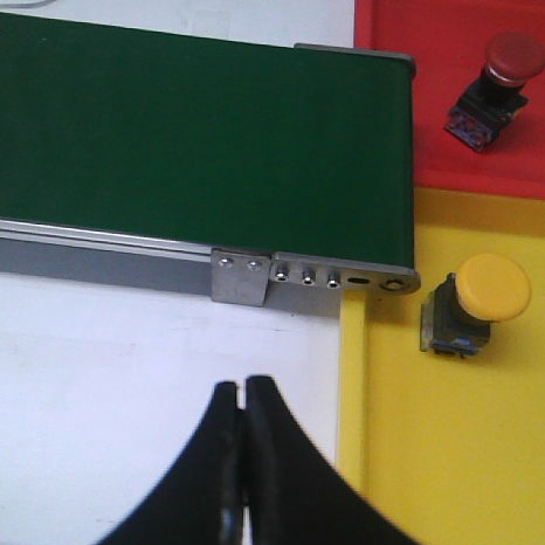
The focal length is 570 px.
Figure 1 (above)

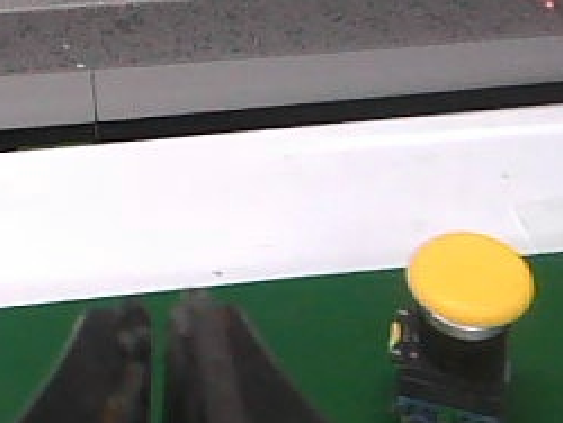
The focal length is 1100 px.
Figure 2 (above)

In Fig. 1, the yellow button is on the right.
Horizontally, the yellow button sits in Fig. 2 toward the right.
